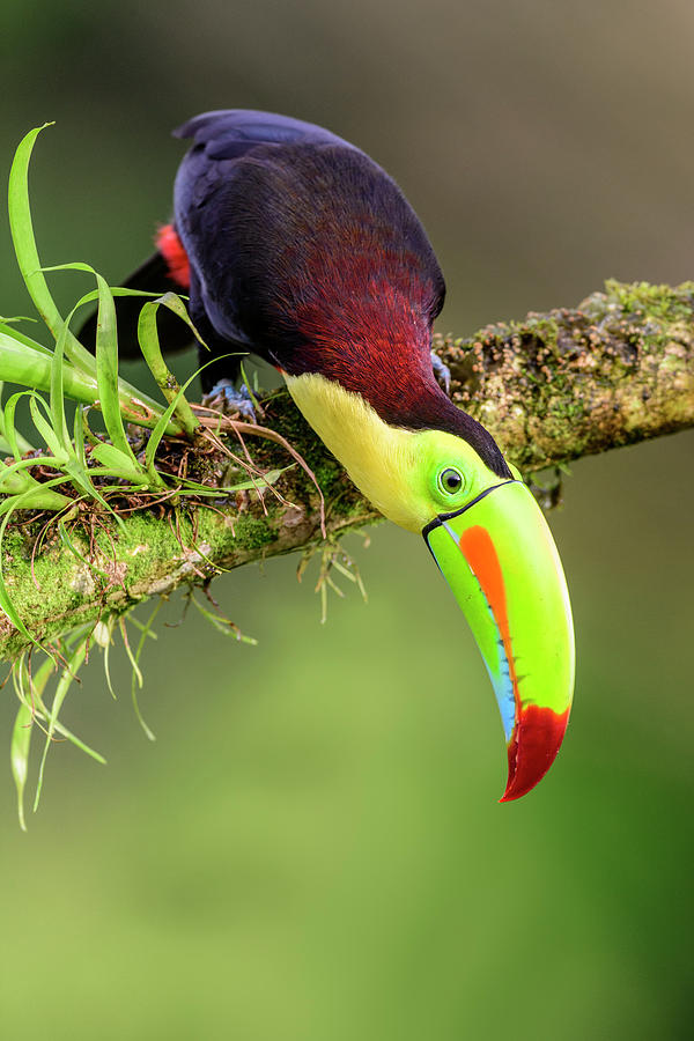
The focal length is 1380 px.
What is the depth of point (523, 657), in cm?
55.7
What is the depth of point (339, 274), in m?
0.63
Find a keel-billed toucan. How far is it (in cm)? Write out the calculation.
Position in the image: (369, 378)
Opposite edges: (202, 115), (568, 711)
Apparent size = √((568 − 202)² + (711 − 115)²) = 699 px
Physical size ≈ 31.2 cm
Distance = focal length × physical size ÷ apparent size = 1380 × 31.2 ÷ 699 = 61.6 cm
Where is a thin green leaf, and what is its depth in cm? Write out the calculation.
Position in the image: (31, 250)
Opposite edges: (22, 139), (80, 368)
Apparent size = √((80 − 22)² + (368 − 139)²) = 236 px
Physical size ≈ 9.7 cm
Distance = focal length × physical size ÷ apparent size = 1380 × 9.7 ÷ 236 = 56.7 cm
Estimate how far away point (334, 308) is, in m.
0.62
